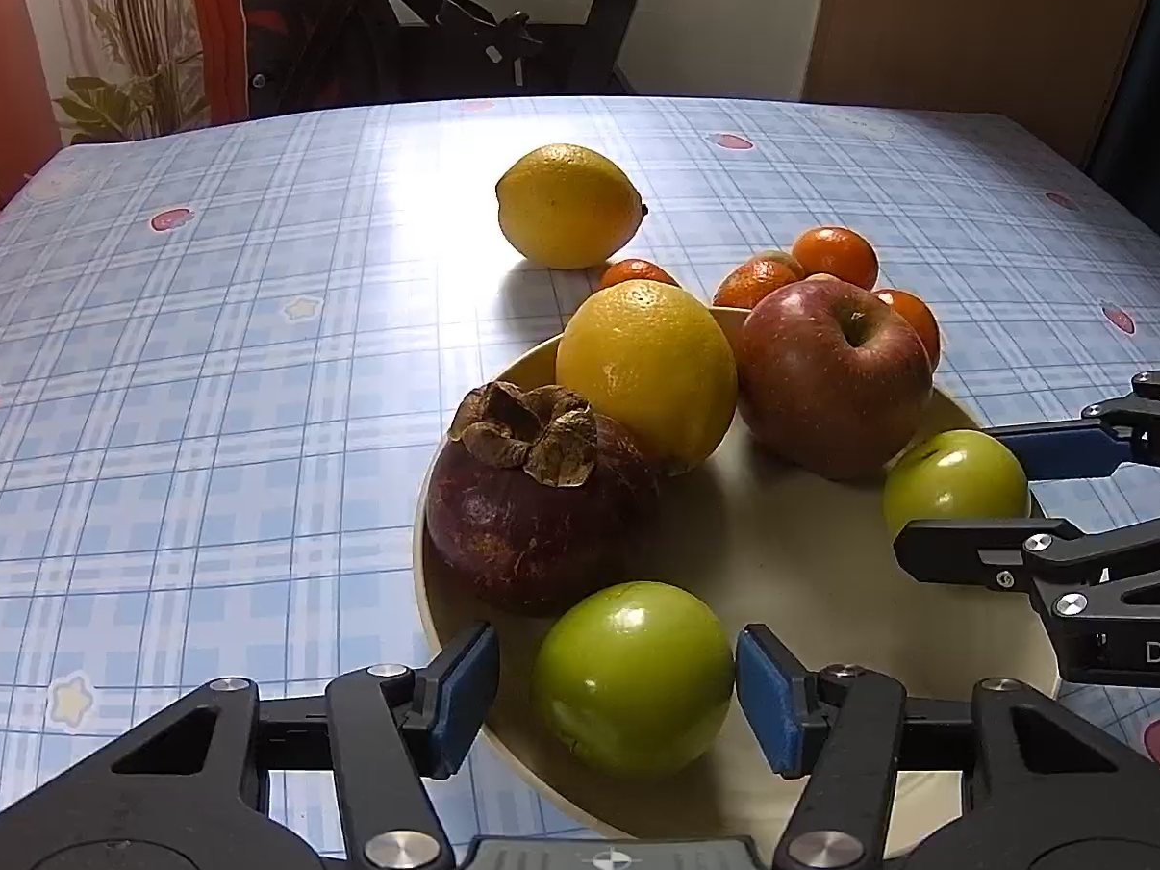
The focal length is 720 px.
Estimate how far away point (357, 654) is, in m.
0.19
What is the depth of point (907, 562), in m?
0.19
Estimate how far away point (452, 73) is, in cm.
100.4
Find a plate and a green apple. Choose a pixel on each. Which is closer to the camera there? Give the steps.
Plate: at (780, 547), depth ≈ 21.8 cm
Green apple: at (636, 668), depth ≈ 13.4 cm
Depths: 13.4 < 21.8
Closer to the camera: green apple
